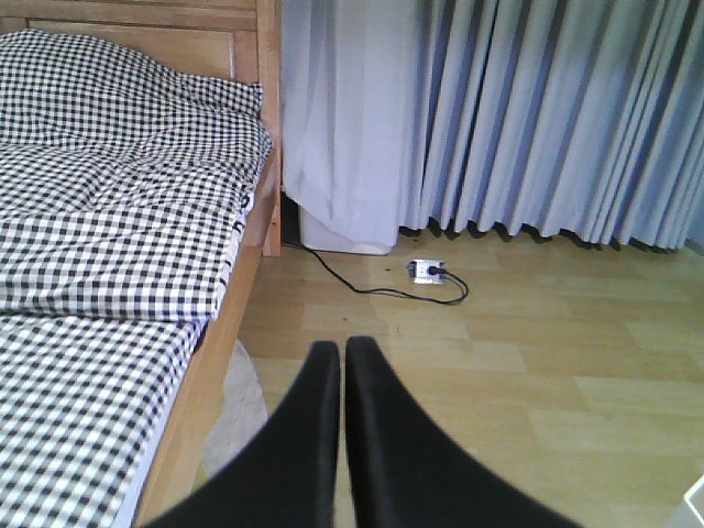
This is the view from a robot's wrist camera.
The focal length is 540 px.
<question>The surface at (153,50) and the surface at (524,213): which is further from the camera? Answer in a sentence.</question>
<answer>Looking at the surface at (153,50) and the surface at (524,213), the one further back is the surface at (524,213).</answer>
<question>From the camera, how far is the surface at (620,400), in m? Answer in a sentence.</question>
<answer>The image puts the surface at (620,400) at a depth of 1.41 m.</answer>
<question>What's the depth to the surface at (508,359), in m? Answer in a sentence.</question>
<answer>From where the picture was taken, the surface at (508,359) is about 1.52 m away.</answer>
